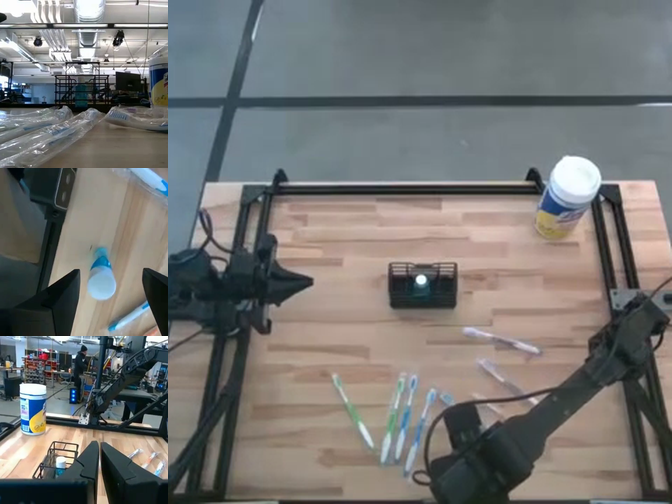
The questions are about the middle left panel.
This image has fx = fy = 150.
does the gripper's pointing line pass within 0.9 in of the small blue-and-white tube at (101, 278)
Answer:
yep
